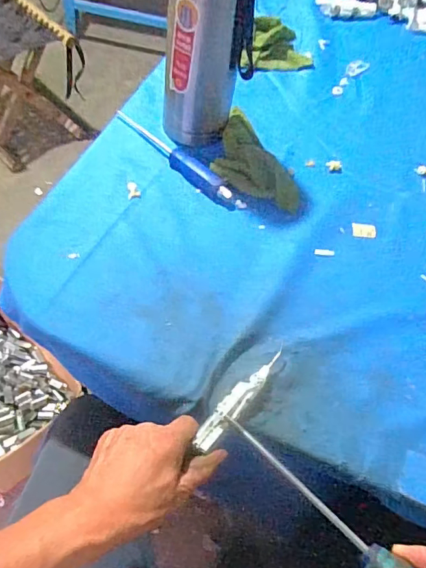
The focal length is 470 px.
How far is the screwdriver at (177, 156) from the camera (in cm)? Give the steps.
Edge pixels: (119, 111), (237, 208)
True span parallel to the image plane ≈ 17.9 cm
Span in pixels = √((237 − 119)² + (208 − 111)²) = 153 px
Distance from the camera = focal length × true span / span in pixels = 470 × 17.9 / 153 = 55.0 cm
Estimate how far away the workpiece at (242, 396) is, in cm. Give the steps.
Edge pixels: (280, 350), (193, 454)
True span parallel to the image plane ≈ 11.8 cm
Span in pixels = √((280 − 193)² + (454 − 350)²) = 136 px
Distance from the camera = focal length × true span / span in pixels = 470 × 11.8 / 136 = 40.8 cm
